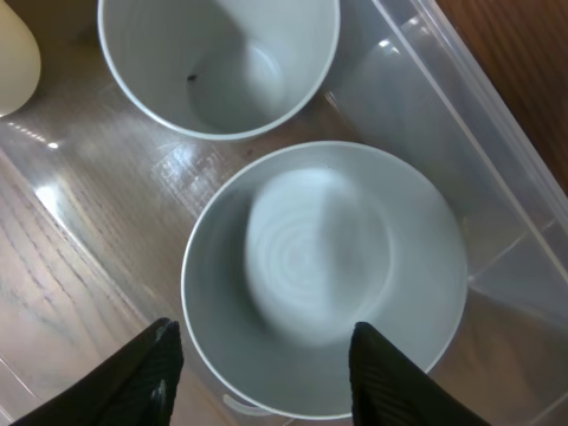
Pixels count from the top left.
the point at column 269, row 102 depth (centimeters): 20.8
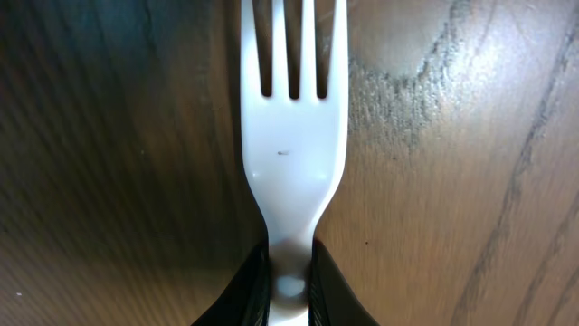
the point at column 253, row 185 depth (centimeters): 7.8
